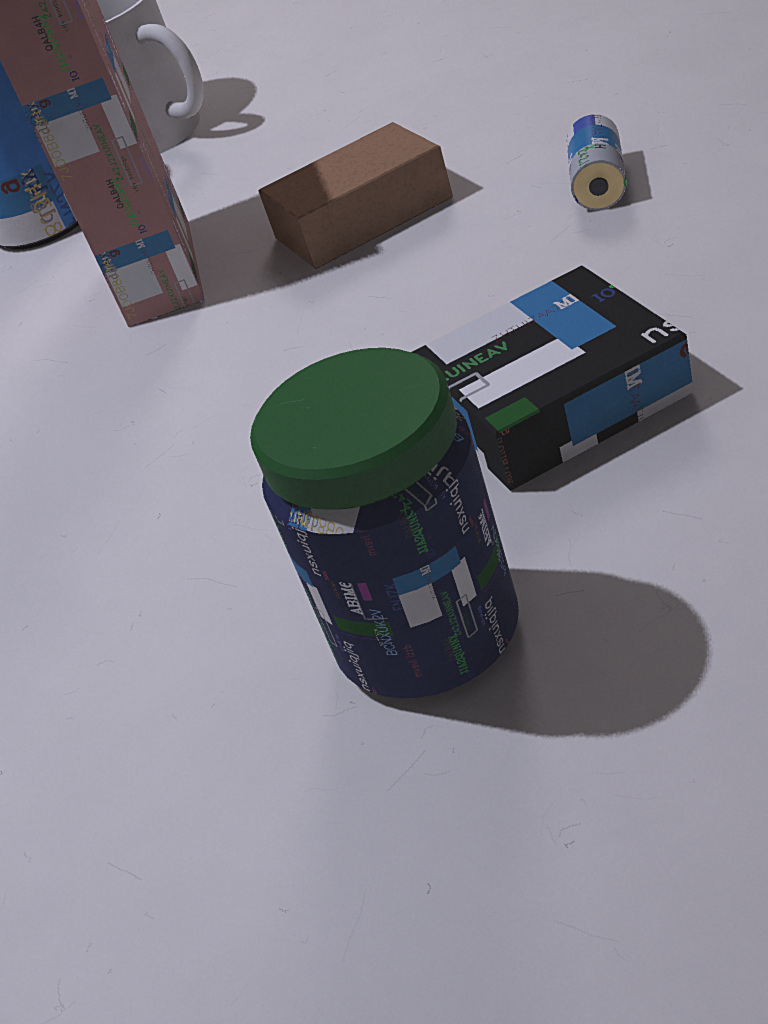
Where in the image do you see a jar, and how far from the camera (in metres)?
(387,520), 0.336 metres

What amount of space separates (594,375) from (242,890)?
0.217m

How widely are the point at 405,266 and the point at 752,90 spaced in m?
0.210

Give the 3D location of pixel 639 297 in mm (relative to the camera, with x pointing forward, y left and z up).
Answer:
(523, -110, 92)

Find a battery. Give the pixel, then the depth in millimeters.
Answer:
(595,162), 569 millimeters

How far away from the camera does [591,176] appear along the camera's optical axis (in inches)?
22.57

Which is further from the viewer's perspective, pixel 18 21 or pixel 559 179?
pixel 559 179

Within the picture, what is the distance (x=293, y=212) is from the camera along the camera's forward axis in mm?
603

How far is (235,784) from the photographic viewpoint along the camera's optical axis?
1.261 feet

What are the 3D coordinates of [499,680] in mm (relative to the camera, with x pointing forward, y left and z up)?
(387, -37, -54)

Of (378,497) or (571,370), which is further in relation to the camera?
(571,370)

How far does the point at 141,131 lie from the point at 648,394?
0.302m

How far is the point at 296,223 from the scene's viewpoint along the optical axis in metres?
0.604

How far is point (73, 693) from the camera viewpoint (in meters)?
0.435

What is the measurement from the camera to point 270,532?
1.549 feet

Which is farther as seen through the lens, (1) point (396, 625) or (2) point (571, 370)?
(2) point (571, 370)

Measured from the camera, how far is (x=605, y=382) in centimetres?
44.4

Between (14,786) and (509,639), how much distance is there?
173 millimetres

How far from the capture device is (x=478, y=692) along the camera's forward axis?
38.6 centimetres
